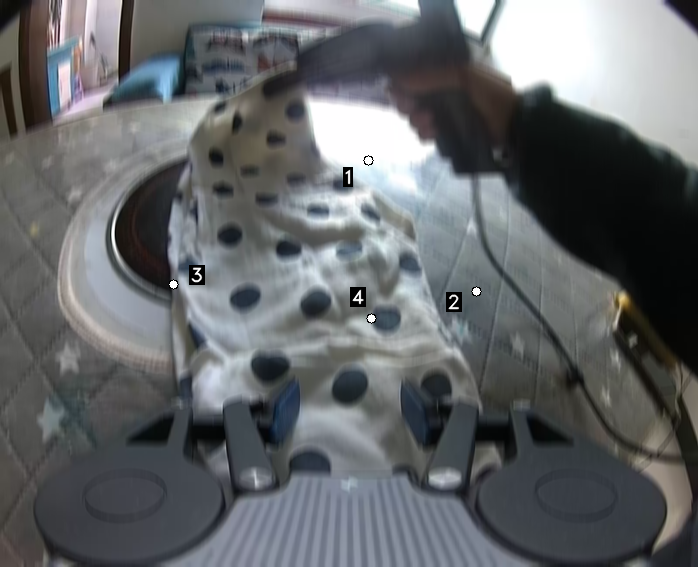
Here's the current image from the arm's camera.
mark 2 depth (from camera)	11.0 inches
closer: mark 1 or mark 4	mark 4
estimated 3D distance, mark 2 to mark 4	4.9 inches
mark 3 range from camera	7.9 inches
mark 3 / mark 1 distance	11.5 inches
